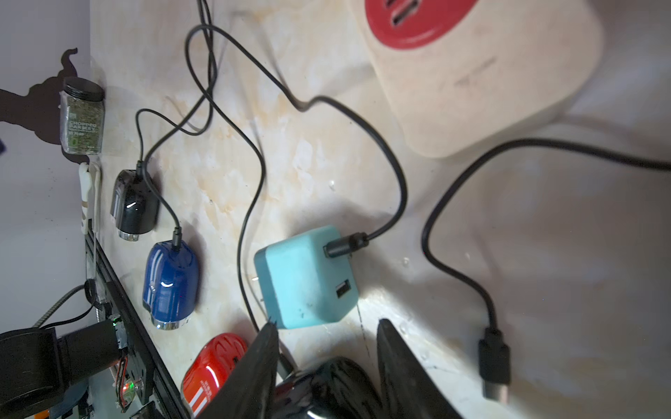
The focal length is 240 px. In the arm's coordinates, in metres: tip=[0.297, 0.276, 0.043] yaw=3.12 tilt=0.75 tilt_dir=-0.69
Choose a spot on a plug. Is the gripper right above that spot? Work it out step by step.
Plug: at (492, 348)
Spot straight below the gripper: (350, 318)
Gap right in the image ~ 0.054 m
Gap up in the image ~ 0.001 m
Image right, in the arm's axes = (cos(yaw), sin(yaw)) = (cos(3.12), sin(3.12)) = (-1.000, 0.022)
Image up, in the arm's axes = (-sin(yaw), cos(yaw)) = (-0.022, -1.000)
Move = gap right * image right + gap up * image up = 0.054 * (-1.000, 0.022) + 0.001 * (-0.022, -1.000) = (-0.054, 0.000) m
Target = tip + move = (0.297, 0.276) + (-0.054, 0.000) = (0.243, 0.276) m
Distance to move = sqrt((-0.054)**2 + 0.000**2) = 0.054 m
Lined up (within 0.02 m)? 0.054 >= 0.02, so no
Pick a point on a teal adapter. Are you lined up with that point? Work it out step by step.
Teal adapter: at (308, 285)
Spot straight below the gripper: (350, 318)
Gap right in the image ~ -0.016 m
Gap up in the image ~ 0.014 m
Image right, in the arm's axes = (cos(yaw), sin(yaw)) = (cos(3.12), sin(3.12)) = (-1.000, 0.022)
Image up, in the arm's axes = (-sin(yaw), cos(yaw)) = (-0.022, -1.000)
Move = gap right * image right + gap up * image up = -0.016 * (-1.000, 0.022) + 0.014 * (-0.022, -1.000) = (0.016, -0.014) m
Target = tip + move = (0.297, 0.276) + (0.016, -0.014) = (0.313, 0.262) m
Distance to move = sqrt(0.016**2 + (-0.014)**2) = 0.021 m
Lined up (within 0.02 m)? 0.021 >= 0.02, so no
